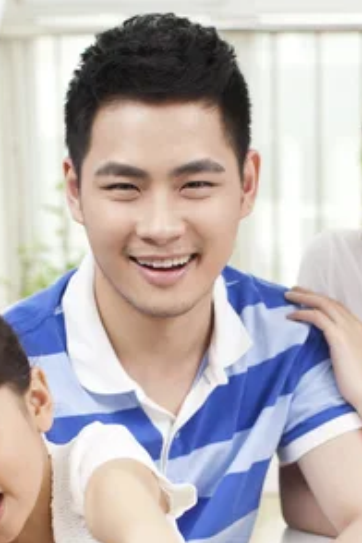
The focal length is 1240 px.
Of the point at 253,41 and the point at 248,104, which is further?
the point at 253,41

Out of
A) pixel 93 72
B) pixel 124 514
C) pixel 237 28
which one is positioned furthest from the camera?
pixel 237 28

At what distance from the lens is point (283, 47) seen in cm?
406

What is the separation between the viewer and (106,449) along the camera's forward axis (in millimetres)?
1007

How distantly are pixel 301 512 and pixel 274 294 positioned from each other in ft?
0.87

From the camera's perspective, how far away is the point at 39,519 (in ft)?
3.40

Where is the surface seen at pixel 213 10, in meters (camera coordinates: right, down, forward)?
(0.10, -0.83, 4.06)

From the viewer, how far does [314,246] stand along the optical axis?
1694mm

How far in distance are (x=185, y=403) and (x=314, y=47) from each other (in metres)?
2.82

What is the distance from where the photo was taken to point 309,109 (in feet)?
13.4

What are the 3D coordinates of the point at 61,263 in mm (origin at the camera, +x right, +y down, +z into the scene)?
(-396, -27, 4160)

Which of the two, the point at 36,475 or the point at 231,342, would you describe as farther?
the point at 231,342

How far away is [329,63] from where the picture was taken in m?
4.05

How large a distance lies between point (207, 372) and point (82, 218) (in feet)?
0.73

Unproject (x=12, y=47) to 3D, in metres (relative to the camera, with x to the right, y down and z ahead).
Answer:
(-0.55, -0.73, 4.15)

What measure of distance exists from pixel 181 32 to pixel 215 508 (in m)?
0.53

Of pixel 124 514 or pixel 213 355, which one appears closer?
pixel 124 514

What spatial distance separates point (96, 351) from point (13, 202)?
2.91m

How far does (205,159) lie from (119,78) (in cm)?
13

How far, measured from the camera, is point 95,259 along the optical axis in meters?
1.42

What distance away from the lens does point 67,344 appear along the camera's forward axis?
1412 millimetres

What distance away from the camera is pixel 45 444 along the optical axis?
108 cm

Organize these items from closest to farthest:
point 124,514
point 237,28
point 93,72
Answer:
point 124,514, point 93,72, point 237,28
